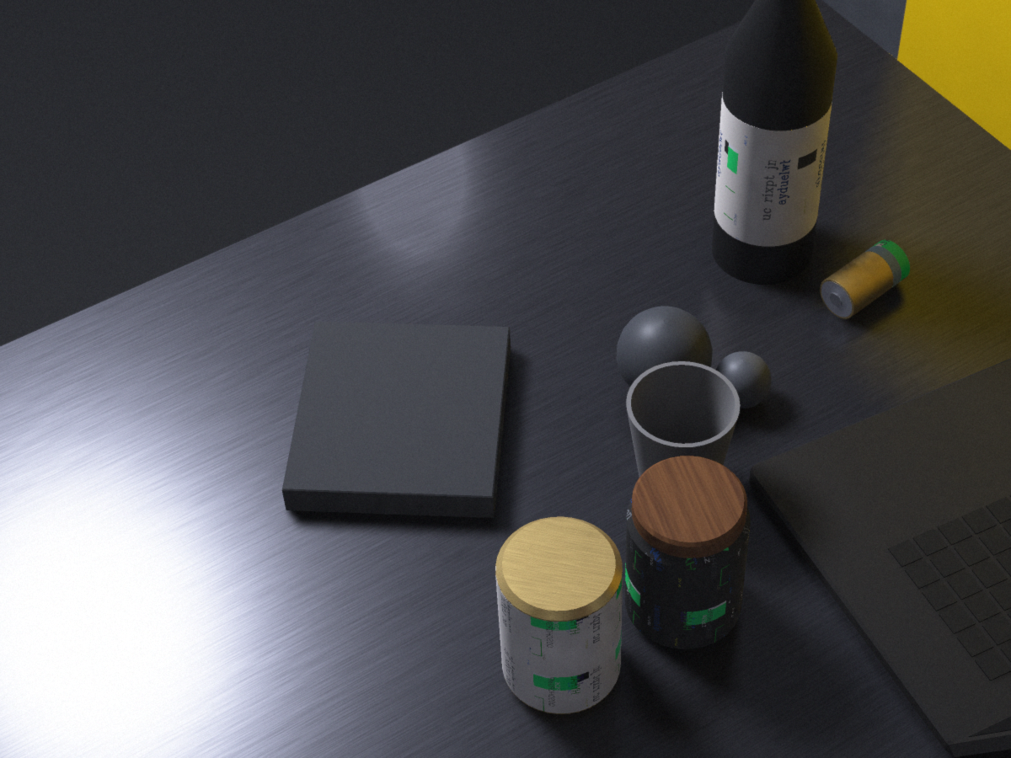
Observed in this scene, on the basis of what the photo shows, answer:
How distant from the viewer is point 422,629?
45.30 inches

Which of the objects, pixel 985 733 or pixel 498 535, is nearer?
pixel 985 733

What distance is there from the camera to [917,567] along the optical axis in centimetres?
115.3

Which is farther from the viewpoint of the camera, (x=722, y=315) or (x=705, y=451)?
(x=722, y=315)

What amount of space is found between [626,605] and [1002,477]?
10.69 inches

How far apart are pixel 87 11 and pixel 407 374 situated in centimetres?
209.6

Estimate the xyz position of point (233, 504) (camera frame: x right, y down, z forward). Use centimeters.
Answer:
(-18.5, 8.5, 122.3)

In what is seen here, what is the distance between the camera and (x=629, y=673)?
1124 mm

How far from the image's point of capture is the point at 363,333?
129.2cm

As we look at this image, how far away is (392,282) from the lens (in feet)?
4.45

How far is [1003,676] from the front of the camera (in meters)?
1.10

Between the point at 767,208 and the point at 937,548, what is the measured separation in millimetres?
277

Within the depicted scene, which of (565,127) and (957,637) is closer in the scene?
(957,637)

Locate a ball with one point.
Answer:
[661, 341]

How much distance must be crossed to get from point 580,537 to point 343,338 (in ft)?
1.01

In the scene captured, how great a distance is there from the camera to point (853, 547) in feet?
3.83

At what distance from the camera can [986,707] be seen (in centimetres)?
108.5

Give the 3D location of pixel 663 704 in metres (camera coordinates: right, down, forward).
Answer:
(0.097, 0.200, 1.108)
